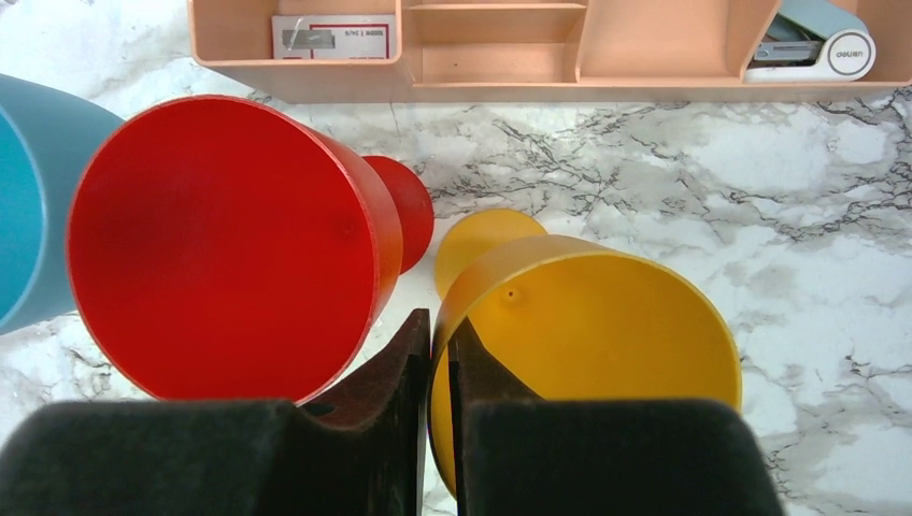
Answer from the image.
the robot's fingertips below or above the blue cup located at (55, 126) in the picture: below
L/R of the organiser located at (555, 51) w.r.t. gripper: right
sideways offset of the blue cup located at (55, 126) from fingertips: 105 mm to the left
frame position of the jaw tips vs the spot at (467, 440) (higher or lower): higher
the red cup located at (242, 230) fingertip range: 85 mm
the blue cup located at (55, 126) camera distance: 127 mm
